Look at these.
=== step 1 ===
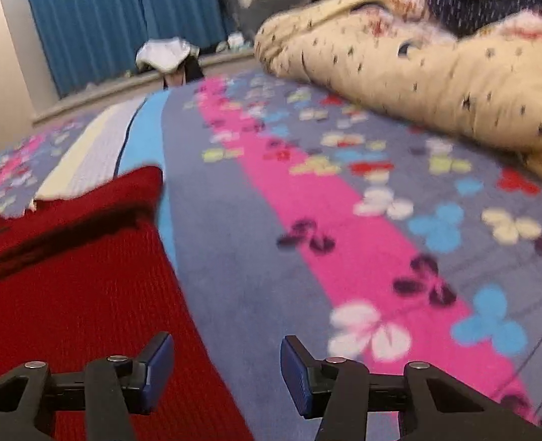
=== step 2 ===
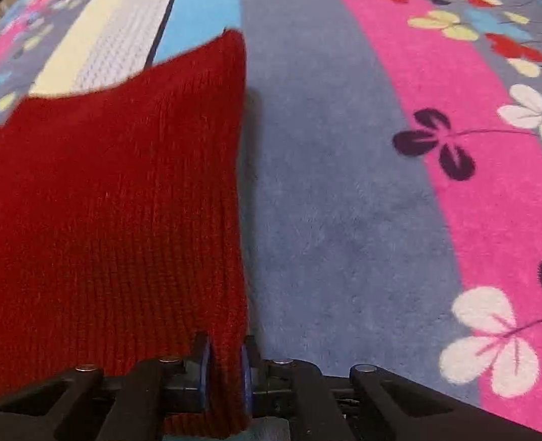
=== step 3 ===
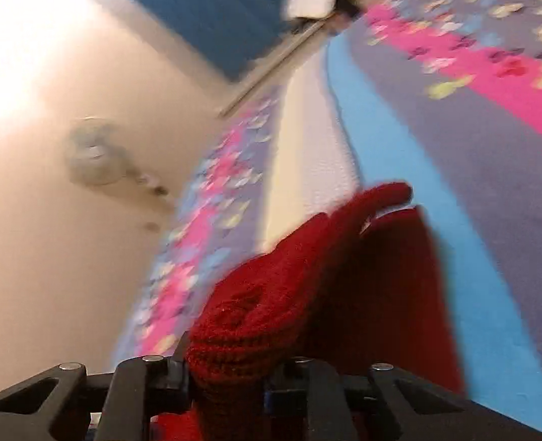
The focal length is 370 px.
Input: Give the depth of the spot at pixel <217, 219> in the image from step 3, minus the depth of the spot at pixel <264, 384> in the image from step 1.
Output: 26.9 inches
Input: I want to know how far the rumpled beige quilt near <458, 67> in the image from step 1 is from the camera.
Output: about 20.6 inches
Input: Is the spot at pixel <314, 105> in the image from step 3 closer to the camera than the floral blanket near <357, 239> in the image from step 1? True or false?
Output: false
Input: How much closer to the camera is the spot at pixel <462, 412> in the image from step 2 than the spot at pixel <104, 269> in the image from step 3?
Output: 71.9 inches
